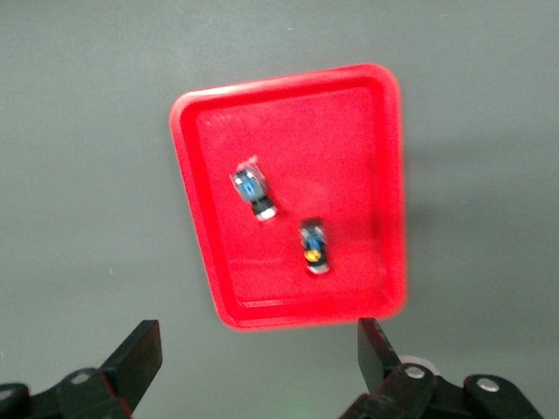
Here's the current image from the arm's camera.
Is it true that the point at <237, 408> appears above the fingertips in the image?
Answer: no
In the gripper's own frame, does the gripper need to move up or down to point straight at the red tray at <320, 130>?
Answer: up
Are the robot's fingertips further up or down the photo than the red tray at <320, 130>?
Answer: down
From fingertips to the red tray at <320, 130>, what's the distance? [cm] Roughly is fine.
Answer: 30 centimeters
